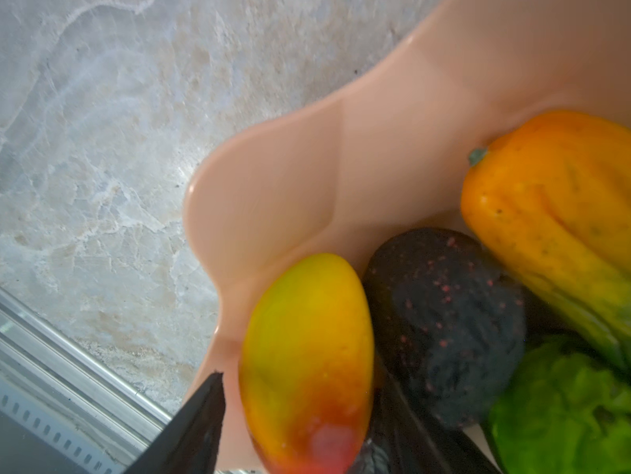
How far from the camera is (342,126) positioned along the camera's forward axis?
0.074 metres

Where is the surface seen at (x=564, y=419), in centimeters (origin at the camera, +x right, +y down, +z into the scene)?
(7.5, 5.1, 8.4)

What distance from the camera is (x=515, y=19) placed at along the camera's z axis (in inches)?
2.51

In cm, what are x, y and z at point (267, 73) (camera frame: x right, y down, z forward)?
(-2.1, -6.8, 11.7)

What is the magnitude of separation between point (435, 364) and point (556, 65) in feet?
0.271

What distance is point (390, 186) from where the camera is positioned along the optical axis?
98 millimetres

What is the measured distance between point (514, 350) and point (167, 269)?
0.168 m

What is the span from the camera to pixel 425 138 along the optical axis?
3.36 inches

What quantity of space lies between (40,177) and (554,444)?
0.857ft

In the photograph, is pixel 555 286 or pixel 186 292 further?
pixel 186 292

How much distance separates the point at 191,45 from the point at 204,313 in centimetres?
13.6

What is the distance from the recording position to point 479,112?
0.270 feet

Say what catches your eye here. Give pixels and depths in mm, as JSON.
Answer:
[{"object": "mango", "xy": [305, 348], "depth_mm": 79}]

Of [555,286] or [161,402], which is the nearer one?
[555,286]

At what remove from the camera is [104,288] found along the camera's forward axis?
0.560ft

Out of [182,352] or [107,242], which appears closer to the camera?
[107,242]

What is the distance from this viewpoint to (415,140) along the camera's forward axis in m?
0.085

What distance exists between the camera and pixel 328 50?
0.366 ft
